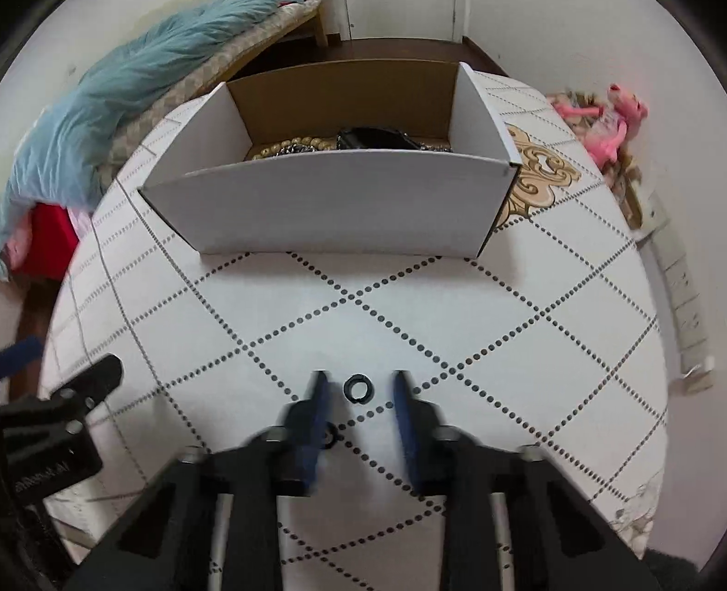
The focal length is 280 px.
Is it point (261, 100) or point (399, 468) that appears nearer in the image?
point (399, 468)

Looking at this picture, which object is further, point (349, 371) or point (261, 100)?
point (261, 100)

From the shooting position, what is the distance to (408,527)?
97mm

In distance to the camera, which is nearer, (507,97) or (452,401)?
(452,401)

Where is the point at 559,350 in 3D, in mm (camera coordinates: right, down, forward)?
(106, 28, 126)

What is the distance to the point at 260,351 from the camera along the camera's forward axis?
0.456 ft

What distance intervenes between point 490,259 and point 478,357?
2.26 inches

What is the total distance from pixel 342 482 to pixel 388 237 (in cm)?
12.1

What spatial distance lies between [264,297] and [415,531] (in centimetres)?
14.5

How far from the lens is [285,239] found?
0.151 m

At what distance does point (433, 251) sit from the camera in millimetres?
150

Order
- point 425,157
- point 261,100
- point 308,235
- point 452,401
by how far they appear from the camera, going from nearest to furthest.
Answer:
point 425,157, point 452,401, point 308,235, point 261,100

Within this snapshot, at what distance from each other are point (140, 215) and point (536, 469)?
32.0 centimetres

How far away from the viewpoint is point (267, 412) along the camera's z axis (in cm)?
12.5

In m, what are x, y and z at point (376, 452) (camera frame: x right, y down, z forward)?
(0.006, 0.071, 0.115)

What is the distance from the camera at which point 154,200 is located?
115mm

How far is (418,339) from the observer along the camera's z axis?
5.33 inches

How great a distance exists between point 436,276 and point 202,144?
17.3cm

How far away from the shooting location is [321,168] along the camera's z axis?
102 millimetres

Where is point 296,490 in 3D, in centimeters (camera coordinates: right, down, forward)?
(-1.7, 4.9, 5.8)

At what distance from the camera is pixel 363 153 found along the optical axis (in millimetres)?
94

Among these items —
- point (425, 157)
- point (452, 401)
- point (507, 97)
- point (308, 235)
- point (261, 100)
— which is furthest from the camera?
point (507, 97)

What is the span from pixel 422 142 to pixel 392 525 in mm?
243
